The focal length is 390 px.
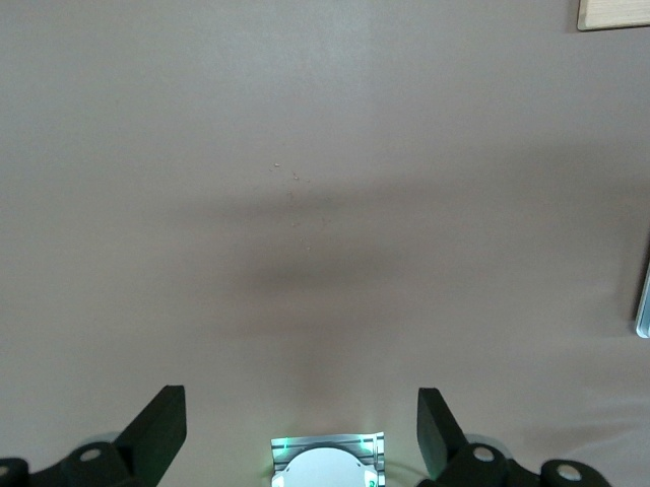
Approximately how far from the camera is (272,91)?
1.600 ft

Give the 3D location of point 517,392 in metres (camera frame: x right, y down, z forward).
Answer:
(0.319, 0.243, 0.658)

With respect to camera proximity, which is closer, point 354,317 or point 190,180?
point 190,180

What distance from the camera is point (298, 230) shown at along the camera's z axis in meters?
0.550

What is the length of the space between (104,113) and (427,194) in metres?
0.430

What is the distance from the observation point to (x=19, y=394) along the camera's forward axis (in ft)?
2.072

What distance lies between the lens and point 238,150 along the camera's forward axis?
51.1 centimetres

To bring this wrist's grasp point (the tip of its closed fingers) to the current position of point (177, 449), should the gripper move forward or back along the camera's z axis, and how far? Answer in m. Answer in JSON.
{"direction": "back", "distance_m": 0.021}

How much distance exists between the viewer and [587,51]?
482 millimetres

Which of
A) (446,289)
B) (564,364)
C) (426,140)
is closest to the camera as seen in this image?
(426,140)

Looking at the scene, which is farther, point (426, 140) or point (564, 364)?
point (564, 364)

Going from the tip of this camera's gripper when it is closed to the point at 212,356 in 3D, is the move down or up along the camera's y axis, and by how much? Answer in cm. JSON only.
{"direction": "down", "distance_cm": 10.9}

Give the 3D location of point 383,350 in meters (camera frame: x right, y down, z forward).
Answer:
(0.087, 0.162, 0.622)

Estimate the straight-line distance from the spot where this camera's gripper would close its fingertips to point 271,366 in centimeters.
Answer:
48.5

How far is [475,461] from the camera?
3.98 inches

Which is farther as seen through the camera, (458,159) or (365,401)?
(365,401)

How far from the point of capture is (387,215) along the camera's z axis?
1.792 feet

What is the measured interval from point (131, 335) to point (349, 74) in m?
0.492

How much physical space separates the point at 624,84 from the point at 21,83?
29.52 inches

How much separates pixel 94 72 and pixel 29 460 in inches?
25.93

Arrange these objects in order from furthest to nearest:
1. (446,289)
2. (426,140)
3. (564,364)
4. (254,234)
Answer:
(564,364) > (446,289) > (254,234) > (426,140)

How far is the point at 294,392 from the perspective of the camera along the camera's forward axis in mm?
644

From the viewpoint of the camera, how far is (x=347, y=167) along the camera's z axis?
523 mm

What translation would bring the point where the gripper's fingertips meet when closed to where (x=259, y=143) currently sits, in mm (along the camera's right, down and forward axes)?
(-78, -197, 344)

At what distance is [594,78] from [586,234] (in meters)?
0.211

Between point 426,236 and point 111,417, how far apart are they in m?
0.592

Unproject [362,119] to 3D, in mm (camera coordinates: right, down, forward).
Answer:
(43, -164, 502)
